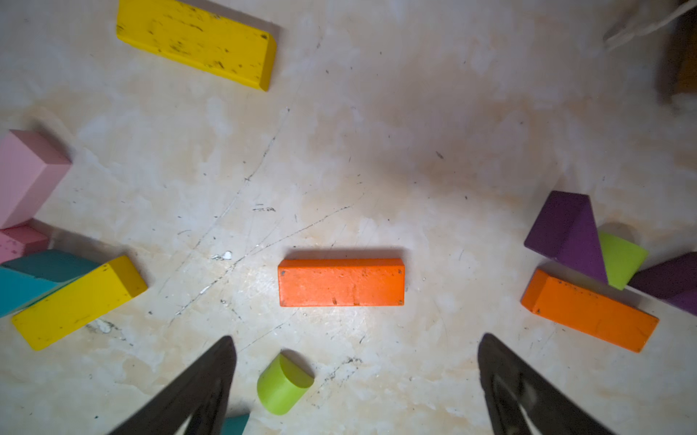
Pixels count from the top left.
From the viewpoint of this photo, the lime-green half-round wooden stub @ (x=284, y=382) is 0.186 m away.
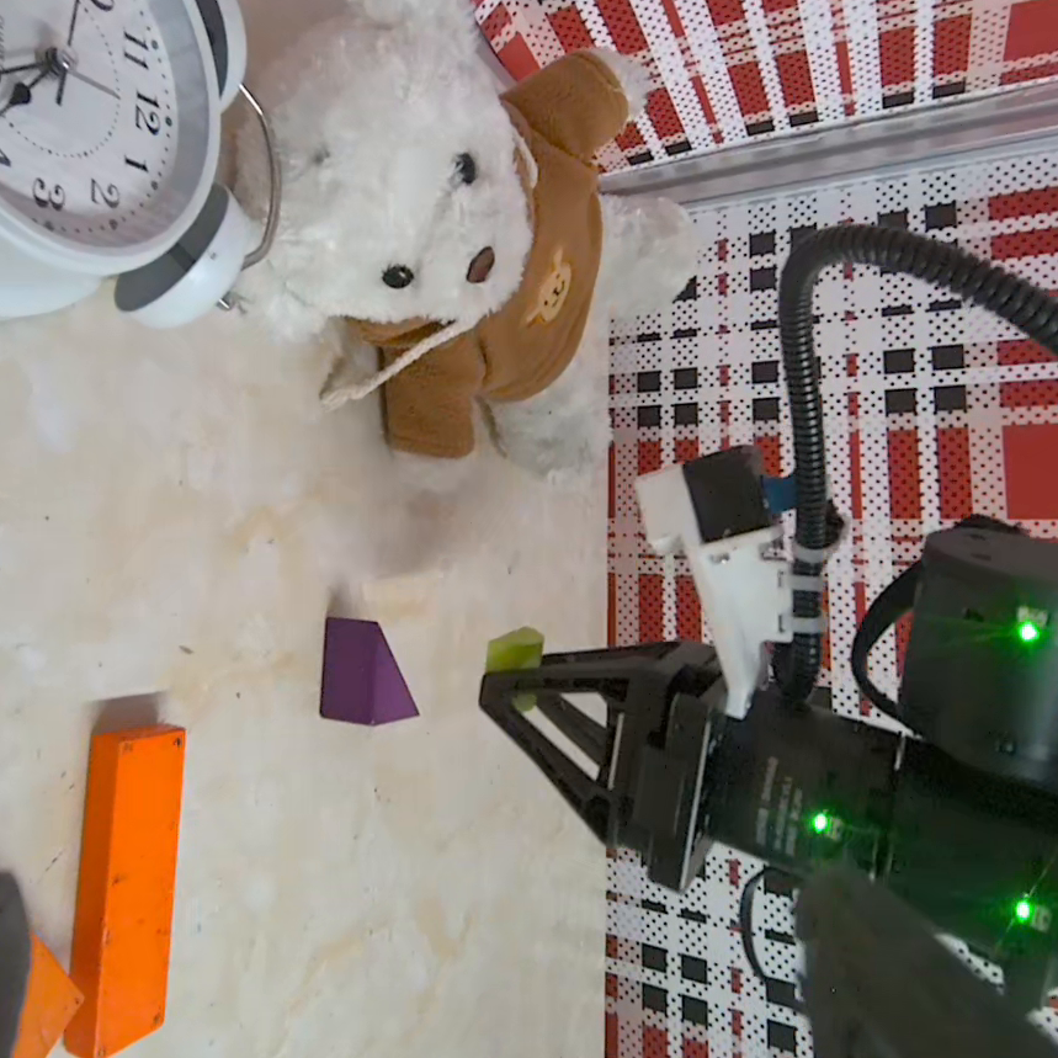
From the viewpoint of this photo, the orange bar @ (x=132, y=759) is 0.265 m away.
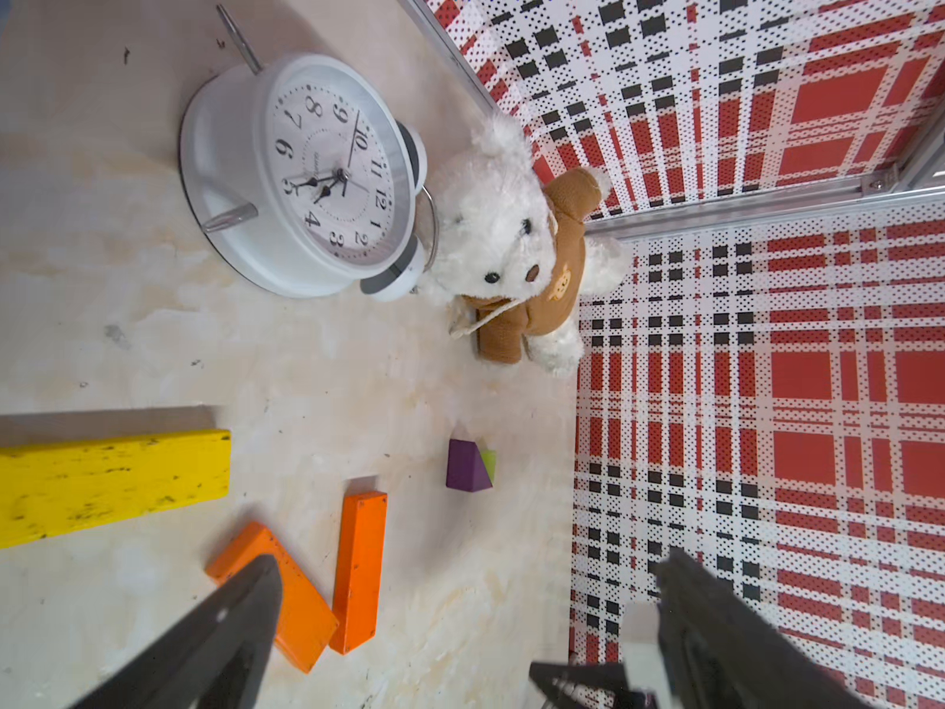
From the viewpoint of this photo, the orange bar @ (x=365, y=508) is 0.268 m away.
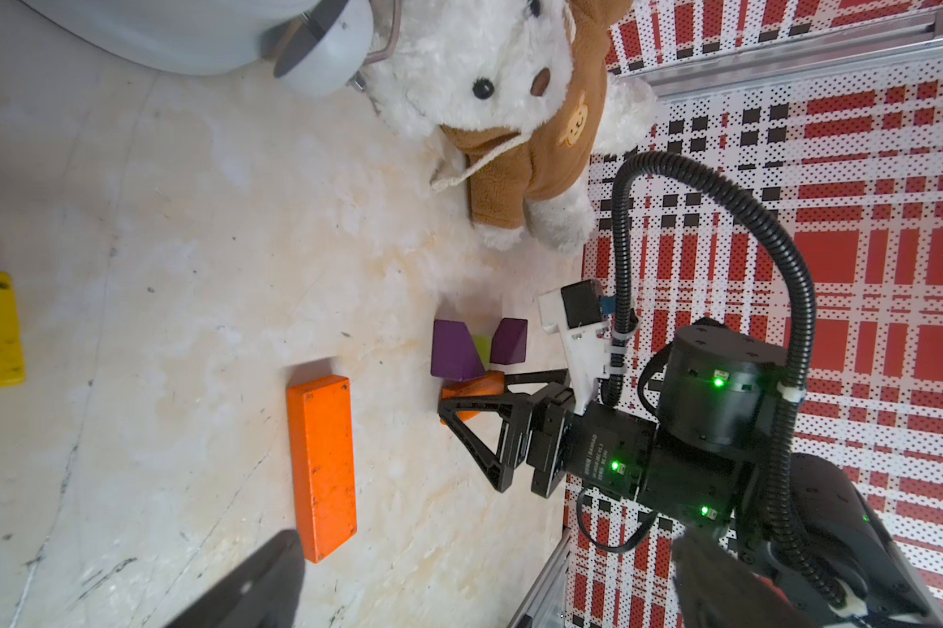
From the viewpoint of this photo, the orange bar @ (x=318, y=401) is 0.194 m away.
